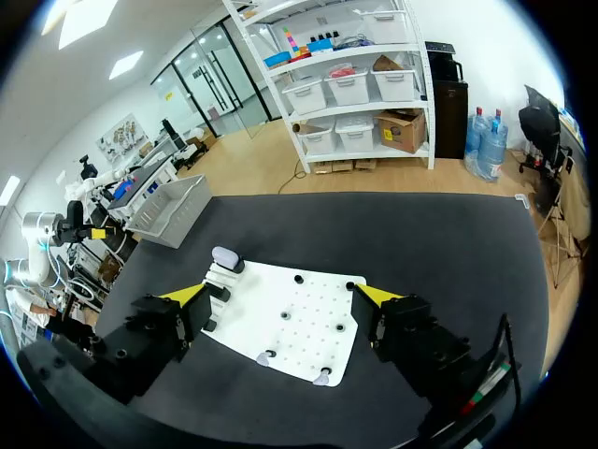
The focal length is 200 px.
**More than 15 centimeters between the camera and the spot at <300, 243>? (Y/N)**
Y

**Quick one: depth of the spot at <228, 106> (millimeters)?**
3535 millimeters

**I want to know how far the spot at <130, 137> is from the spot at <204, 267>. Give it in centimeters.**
468.1 centimeters

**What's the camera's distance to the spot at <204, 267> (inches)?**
15.7 inches

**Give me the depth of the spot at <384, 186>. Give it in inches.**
54.6 inches

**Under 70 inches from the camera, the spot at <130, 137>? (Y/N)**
N

